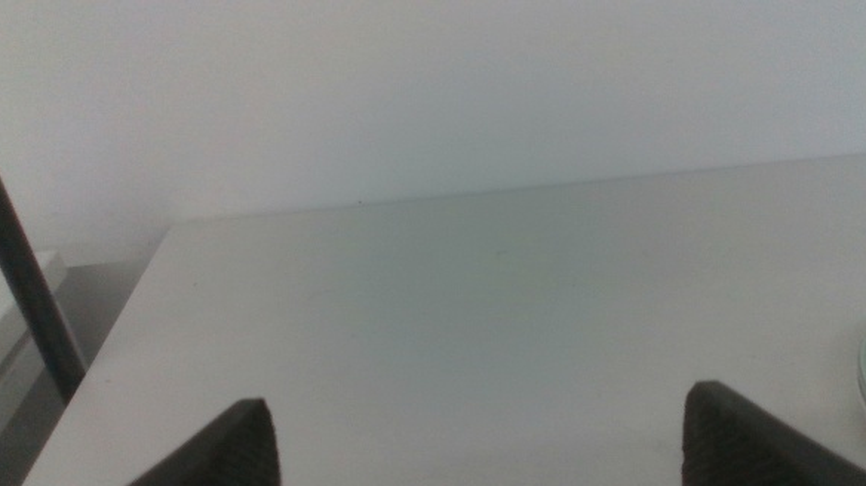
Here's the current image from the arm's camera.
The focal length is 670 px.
1. whats the distance to the dark pole from the gripper fingers
(Unit: meters) Return JSON.
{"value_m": 0.397}
